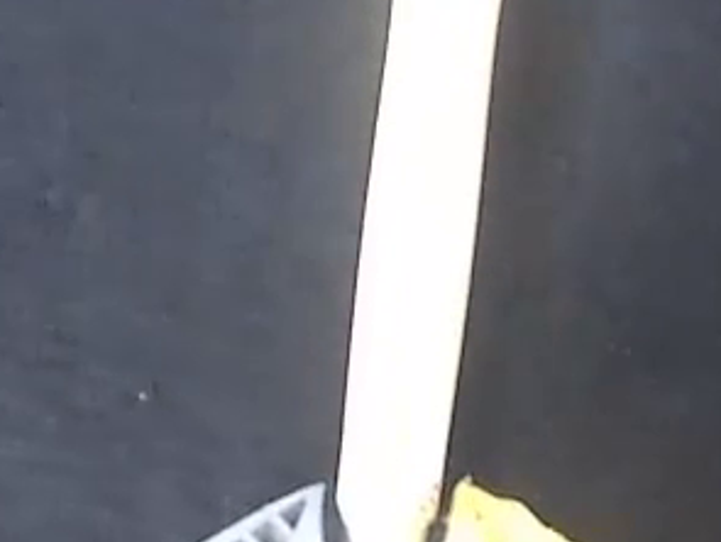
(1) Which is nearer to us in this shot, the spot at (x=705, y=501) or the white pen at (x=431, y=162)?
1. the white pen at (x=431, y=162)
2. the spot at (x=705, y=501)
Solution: 1.
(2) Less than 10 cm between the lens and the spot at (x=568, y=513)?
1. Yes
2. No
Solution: 2.
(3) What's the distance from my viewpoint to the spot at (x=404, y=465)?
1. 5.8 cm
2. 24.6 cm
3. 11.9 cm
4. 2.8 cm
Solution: 3.
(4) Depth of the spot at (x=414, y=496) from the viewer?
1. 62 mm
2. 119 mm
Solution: 2.
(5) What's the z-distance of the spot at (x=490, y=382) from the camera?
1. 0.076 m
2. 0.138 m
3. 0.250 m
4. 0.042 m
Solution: 2.
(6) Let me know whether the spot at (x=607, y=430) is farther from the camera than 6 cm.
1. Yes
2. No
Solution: 1.
